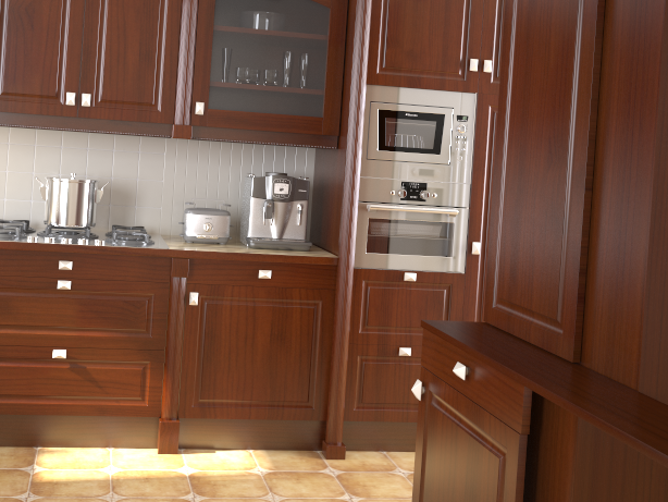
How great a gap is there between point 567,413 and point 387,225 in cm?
209

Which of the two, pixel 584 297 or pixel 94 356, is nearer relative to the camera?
pixel 584 297

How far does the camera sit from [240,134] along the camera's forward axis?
13.1 feet

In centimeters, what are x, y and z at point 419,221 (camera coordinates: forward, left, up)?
(408, -36, 13)

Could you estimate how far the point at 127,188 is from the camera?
4328 millimetres

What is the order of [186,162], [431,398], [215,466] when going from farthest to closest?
[186,162] > [215,466] > [431,398]

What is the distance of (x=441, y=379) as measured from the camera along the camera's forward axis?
252 cm

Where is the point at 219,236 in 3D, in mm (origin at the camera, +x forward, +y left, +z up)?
(4103, 491, 61)

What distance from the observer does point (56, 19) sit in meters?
3.73

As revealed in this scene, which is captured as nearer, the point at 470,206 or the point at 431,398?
the point at 431,398

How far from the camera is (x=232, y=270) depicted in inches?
153

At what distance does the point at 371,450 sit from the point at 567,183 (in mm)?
2172

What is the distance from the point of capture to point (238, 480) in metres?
3.65

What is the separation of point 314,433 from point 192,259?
0.90 meters

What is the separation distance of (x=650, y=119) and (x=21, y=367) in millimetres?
2666

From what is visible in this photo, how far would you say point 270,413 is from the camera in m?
4.00

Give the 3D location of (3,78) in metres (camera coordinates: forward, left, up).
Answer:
(3.71, 1.31, 0.68)

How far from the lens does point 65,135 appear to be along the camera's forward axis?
4231mm

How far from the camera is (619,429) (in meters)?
1.68

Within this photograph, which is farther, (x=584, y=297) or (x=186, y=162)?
(x=186, y=162)

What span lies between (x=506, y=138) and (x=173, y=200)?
2.16m

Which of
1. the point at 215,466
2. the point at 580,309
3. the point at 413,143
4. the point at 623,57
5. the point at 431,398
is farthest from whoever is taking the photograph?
the point at 413,143

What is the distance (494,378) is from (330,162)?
2.16 m
